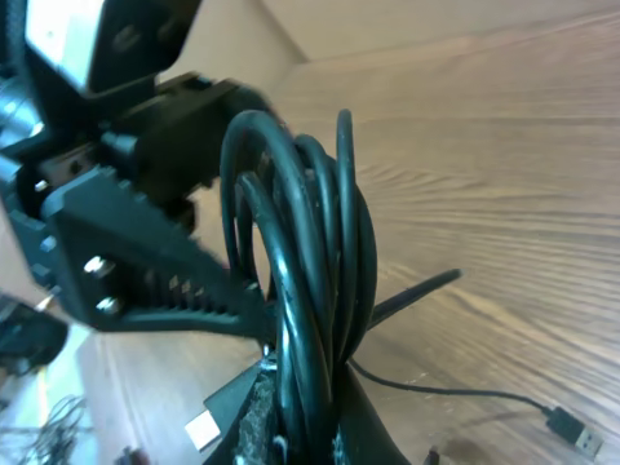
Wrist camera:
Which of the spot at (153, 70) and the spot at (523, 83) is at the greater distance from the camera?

The spot at (523, 83)

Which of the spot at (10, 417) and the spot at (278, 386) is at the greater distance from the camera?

The spot at (10, 417)

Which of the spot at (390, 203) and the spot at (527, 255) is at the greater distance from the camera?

The spot at (390, 203)

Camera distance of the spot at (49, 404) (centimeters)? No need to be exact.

252 centimeters

